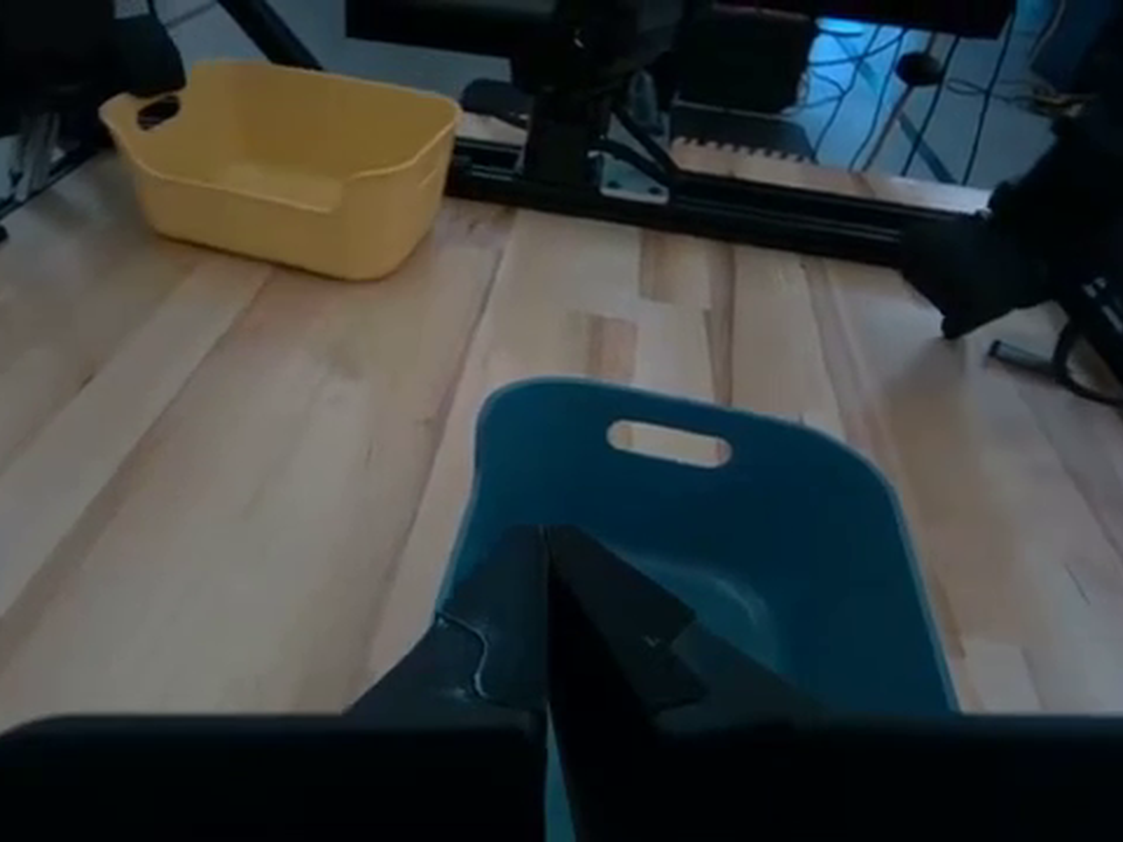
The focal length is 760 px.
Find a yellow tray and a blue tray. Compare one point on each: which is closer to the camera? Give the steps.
Yellow tray: at (291, 171), depth ≈ 56.0 cm
Blue tray: at (768, 534), depth ≈ 29.8 cm
Compare the depths: 29.8 < 56.0
Answer: blue tray
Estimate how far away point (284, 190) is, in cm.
55.0
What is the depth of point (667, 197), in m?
0.562
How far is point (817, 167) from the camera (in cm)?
65.4
